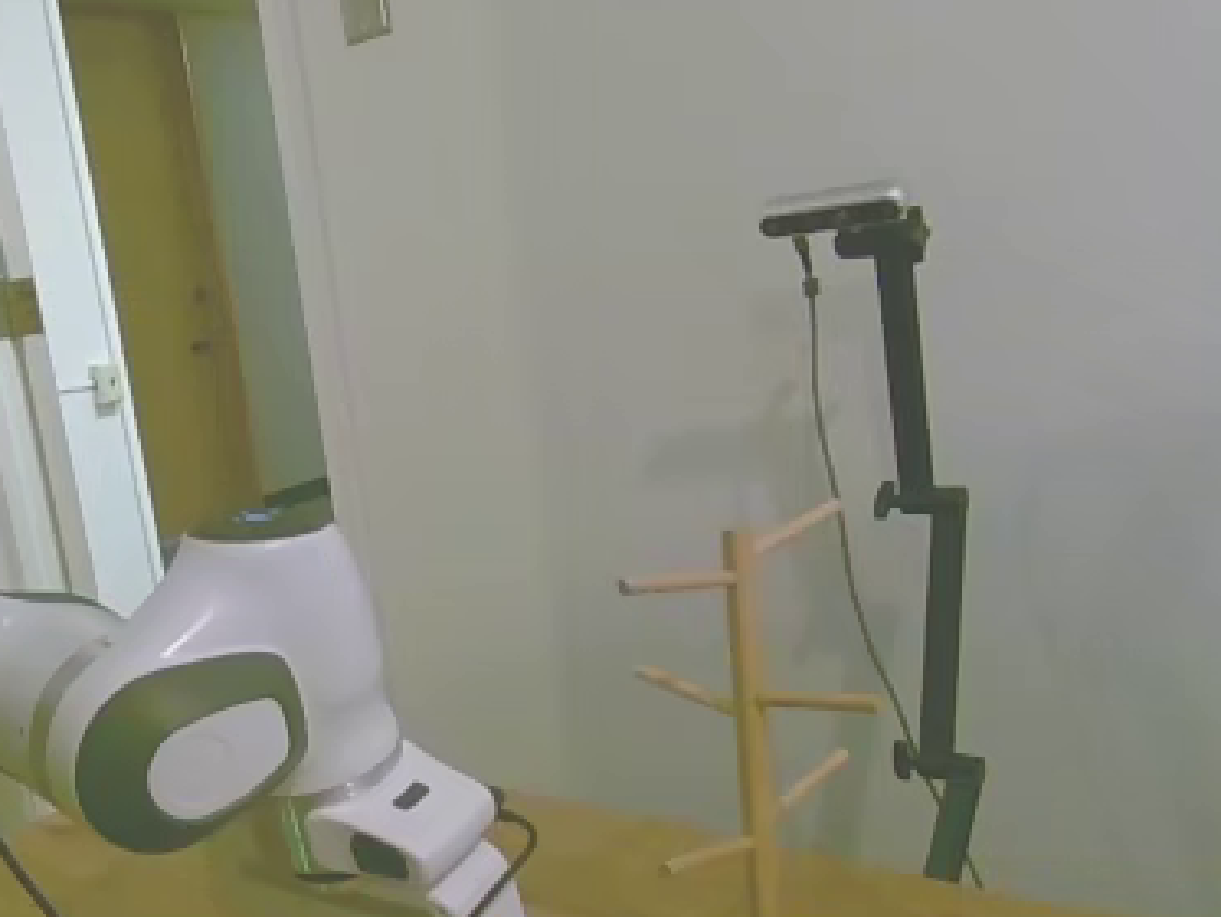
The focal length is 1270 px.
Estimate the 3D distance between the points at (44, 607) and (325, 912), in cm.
22.0
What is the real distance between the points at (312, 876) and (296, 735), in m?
0.11
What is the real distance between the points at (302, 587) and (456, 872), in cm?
15.9
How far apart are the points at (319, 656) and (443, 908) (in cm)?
13.7
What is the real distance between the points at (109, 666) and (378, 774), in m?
0.15
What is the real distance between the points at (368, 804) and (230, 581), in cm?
13.3
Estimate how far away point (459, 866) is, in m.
0.62
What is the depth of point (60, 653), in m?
0.59
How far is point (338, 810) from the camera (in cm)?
62.2
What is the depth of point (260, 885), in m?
0.71
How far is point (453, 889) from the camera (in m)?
0.61
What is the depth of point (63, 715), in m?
0.56
